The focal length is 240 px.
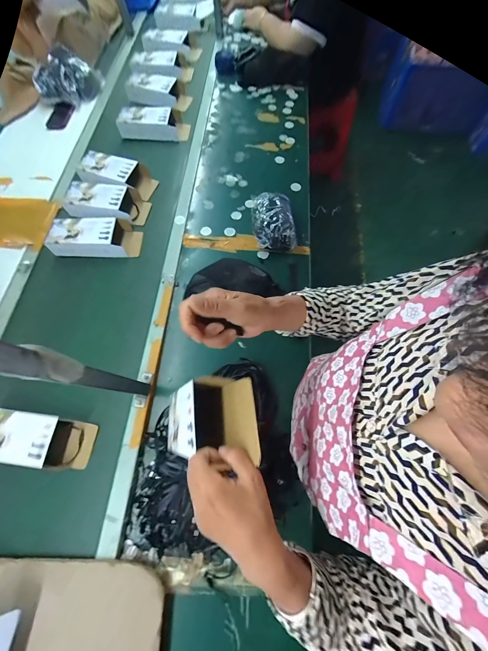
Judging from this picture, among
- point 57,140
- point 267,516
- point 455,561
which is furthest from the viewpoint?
point 57,140

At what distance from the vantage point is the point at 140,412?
571 millimetres

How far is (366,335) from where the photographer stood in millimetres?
314

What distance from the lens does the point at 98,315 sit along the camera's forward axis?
2.155 feet

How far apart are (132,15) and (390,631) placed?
2189mm

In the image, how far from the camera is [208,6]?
1054 mm

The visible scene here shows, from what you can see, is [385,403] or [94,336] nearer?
[385,403]

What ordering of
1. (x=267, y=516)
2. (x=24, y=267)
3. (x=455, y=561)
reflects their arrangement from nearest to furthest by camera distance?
(x=455, y=561)
(x=267, y=516)
(x=24, y=267)

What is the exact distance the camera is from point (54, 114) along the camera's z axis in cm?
99.0

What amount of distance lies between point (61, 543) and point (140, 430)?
1.389ft

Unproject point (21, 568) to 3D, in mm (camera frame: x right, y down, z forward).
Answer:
(-442, 482, 473)

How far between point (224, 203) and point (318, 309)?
24.78 inches

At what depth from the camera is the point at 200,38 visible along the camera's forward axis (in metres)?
1.10

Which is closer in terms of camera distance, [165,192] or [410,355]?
[410,355]

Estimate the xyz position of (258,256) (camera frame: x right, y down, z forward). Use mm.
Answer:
(45, -213, 732)

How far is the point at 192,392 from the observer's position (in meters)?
0.32

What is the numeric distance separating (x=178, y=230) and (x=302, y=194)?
1.473 feet

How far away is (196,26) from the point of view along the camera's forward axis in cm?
110.8

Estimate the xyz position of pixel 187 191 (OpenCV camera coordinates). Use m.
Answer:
(-0.199, -0.470, 0.833)

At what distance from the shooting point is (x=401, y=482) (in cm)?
21.1

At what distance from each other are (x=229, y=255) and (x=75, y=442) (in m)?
0.62

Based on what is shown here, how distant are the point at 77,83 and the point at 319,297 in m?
1.37

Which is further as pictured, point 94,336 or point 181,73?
point 181,73
